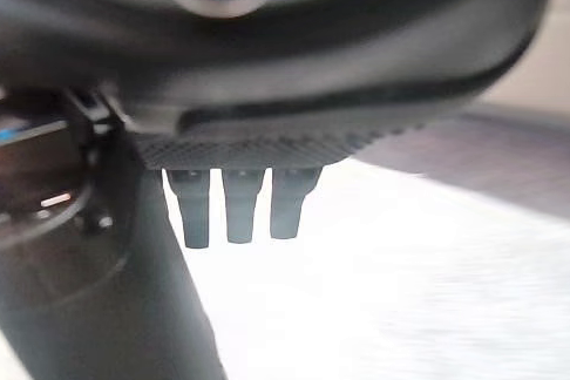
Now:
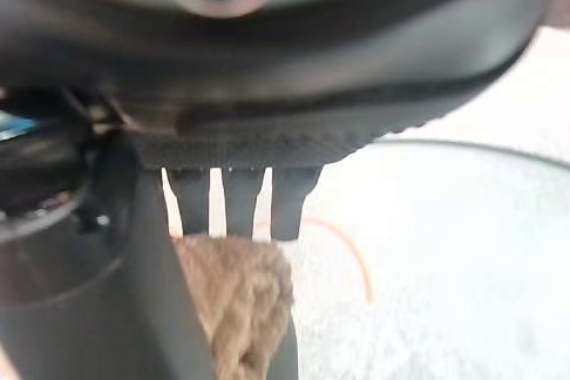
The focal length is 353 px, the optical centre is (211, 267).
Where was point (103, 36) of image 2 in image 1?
on the gripper
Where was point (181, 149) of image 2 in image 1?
on the gripper
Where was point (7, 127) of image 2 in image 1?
moved
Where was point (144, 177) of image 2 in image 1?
on the gripper
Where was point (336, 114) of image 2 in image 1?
on the gripper
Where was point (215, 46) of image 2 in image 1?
on the gripper
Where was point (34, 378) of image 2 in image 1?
on the gripper
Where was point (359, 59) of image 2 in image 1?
on the gripper
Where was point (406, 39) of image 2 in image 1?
on the gripper
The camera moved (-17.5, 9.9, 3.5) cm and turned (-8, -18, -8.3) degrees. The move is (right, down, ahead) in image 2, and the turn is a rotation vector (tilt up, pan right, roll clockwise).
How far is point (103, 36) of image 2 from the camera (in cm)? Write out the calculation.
In image 1: it moves with the camera, so can't triangulate
Depth ≈ 4.3 cm
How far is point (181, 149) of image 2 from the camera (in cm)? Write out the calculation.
In image 1: it moves with the camera, so can't triangulate
Depth ≈ 6.3 cm
